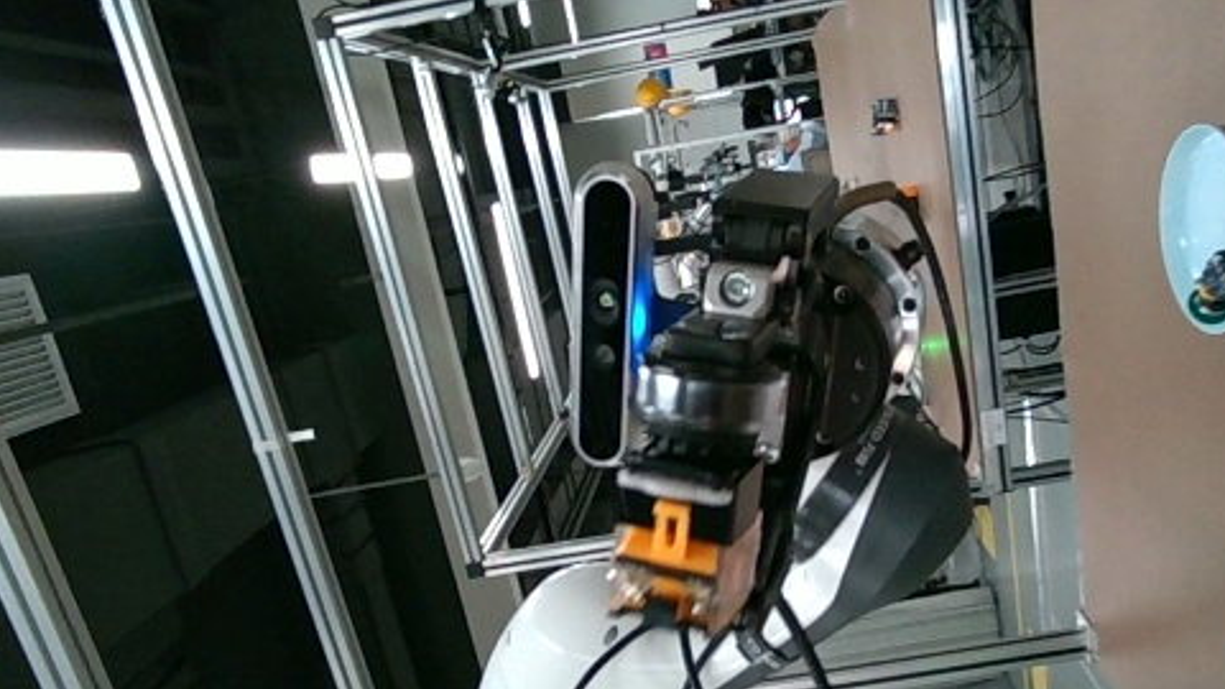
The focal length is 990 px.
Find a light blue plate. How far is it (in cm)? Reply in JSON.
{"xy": [1218, 192], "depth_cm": 85.8}
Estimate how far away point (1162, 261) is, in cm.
103.1
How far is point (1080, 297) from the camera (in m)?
1.32
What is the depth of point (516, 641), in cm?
56.4
